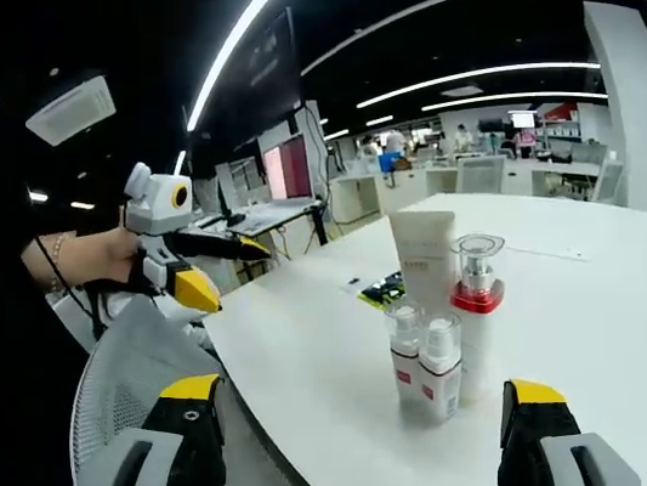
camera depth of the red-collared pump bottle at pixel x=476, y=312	15.8 centimeters
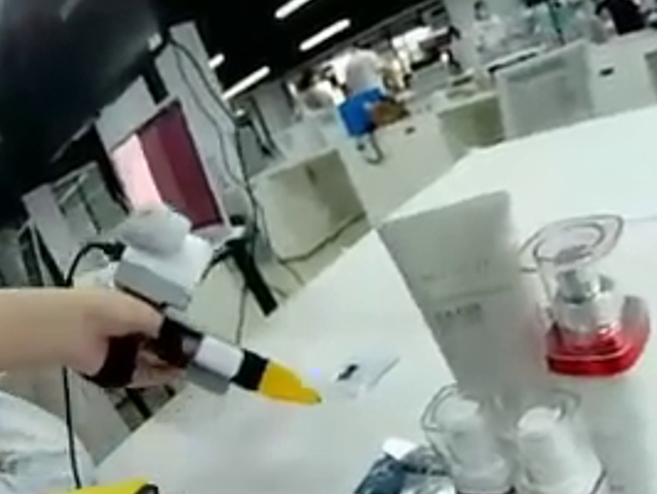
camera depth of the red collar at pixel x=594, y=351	16.8 centimeters
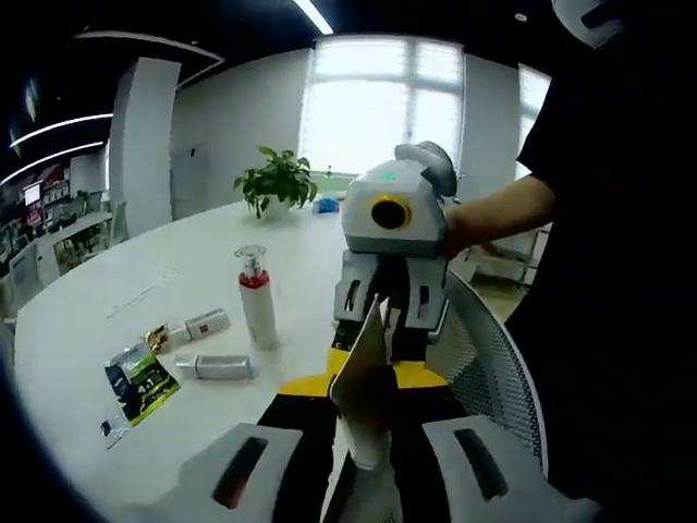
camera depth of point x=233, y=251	69.4 centimeters
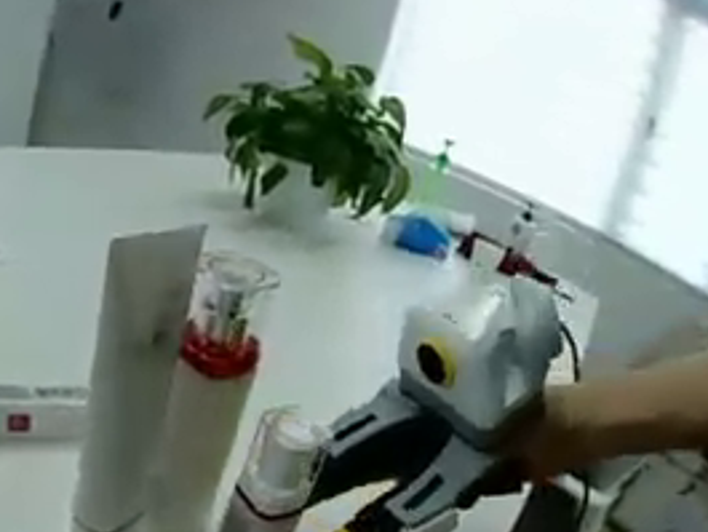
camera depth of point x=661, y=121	208.8 centimeters
